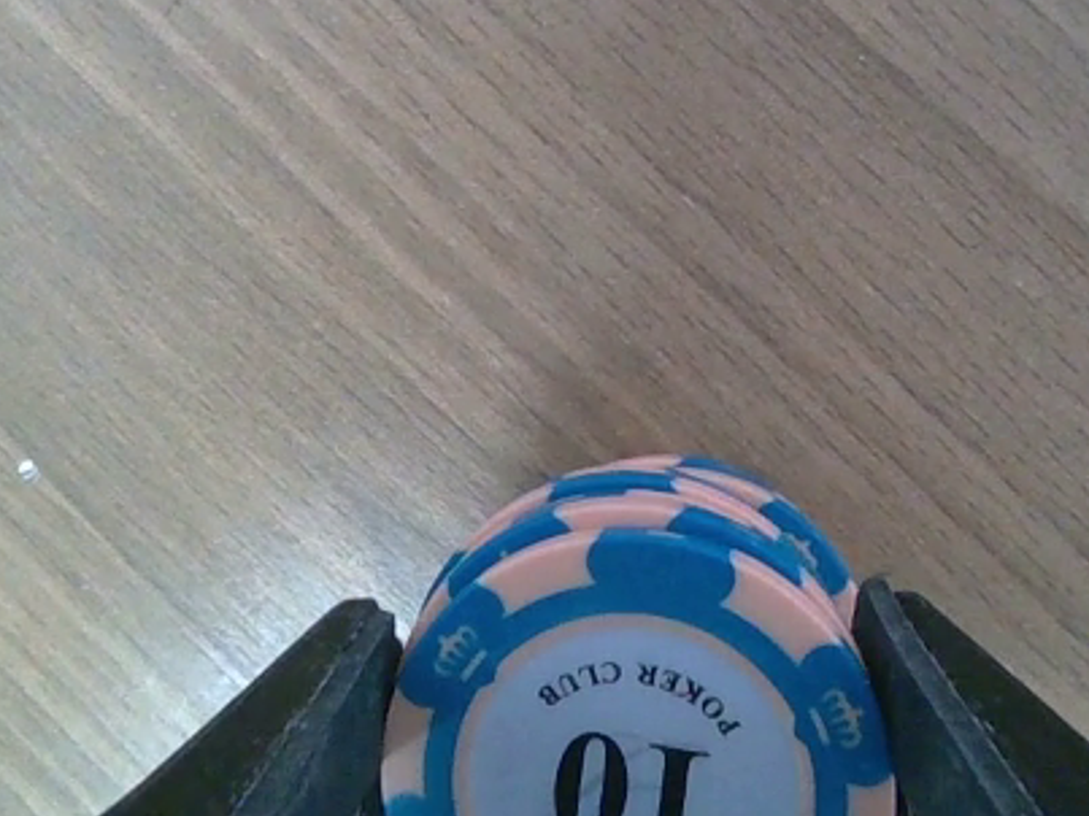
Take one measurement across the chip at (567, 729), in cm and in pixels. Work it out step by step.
True size ≈ 3.8 cm
Endpoints: (388, 728), (882, 732)
Apparent size = √((882 - 388)² + (732 - 728)²) = 494 px
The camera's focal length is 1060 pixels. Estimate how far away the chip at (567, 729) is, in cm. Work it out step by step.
Depth = focal length · true size / apparent size = 1060 · 3.8 / 494 = 8.2 cm
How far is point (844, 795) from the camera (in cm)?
8.0
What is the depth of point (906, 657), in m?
0.08
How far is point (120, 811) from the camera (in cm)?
5.9
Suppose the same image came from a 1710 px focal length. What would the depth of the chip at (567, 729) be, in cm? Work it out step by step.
Depth = focal length · true size / apparent size = 1710 · 3.8 / 494 = 13.2 cm
